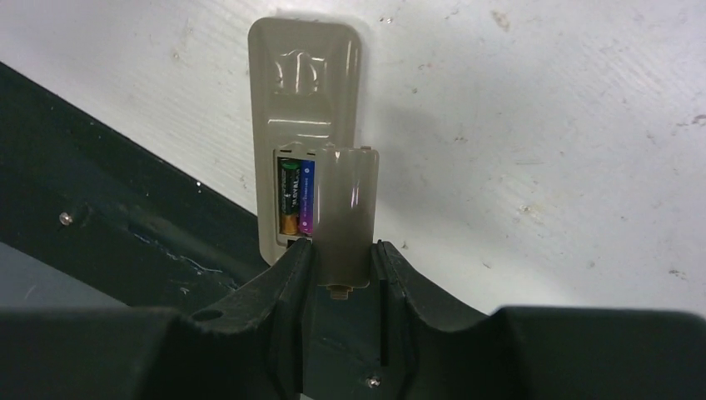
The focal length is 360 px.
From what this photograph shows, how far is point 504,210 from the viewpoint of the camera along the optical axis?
195mm

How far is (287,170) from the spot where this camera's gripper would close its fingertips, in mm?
50

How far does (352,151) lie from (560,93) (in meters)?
0.106

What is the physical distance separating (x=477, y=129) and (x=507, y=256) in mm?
81

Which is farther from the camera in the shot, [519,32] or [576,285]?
[576,285]

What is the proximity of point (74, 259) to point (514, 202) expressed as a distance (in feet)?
0.954

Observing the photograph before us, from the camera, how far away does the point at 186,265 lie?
0.242 metres

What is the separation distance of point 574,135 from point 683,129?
47 mm

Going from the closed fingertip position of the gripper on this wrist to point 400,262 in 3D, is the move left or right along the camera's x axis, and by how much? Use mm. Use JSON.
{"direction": "right", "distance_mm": 18}

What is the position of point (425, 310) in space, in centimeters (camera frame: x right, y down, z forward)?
(1.5, 2.3, 7.4)

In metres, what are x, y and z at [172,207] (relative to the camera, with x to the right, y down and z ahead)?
(-0.109, 0.005, 0.222)

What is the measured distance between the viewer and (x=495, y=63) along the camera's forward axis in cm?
16.0

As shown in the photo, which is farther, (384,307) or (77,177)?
(77,177)

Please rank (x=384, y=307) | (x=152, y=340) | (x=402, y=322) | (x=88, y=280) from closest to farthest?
(x=152, y=340), (x=402, y=322), (x=384, y=307), (x=88, y=280)

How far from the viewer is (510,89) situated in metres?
0.165

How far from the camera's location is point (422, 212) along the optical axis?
0.662ft

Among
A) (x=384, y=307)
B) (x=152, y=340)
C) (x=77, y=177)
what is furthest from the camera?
(x=77, y=177)

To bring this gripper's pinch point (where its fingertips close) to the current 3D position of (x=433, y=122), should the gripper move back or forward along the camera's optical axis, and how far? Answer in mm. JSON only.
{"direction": "forward", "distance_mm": 27}

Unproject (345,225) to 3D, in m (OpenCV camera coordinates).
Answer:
(-0.002, 0.010, 0.135)

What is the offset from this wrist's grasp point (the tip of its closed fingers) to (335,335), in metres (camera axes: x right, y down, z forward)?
(-0.008, 0.079, 0.109)

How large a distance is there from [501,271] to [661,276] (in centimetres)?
8.8

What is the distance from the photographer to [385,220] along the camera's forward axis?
0.681ft

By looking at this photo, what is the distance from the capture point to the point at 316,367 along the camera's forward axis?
27.7 centimetres

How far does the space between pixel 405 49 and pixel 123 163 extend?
17.2 cm

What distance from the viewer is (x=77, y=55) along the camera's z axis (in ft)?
0.595

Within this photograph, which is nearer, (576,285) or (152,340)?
(152,340)

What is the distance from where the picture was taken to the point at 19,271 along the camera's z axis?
0.265 m
